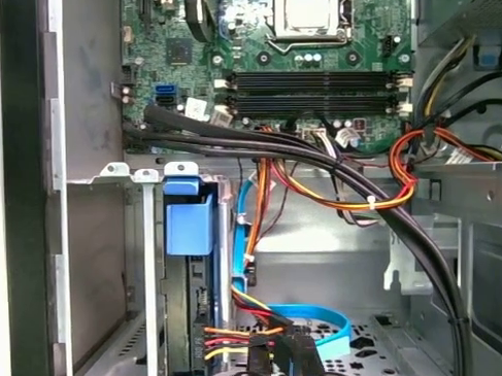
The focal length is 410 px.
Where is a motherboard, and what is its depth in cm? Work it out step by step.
Pixel: (279, 34)
Opposite edges: (123, 46), (410, 46)
Apparent size = 410 - 123 = 287 px
True size ≈ 24.5 cm
Depth = focal length · true size / apparent size = 410 · 24.5 / 287 = 35.0 cm
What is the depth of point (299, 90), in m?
0.34
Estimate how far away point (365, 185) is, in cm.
28.0
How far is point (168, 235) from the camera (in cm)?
20.9
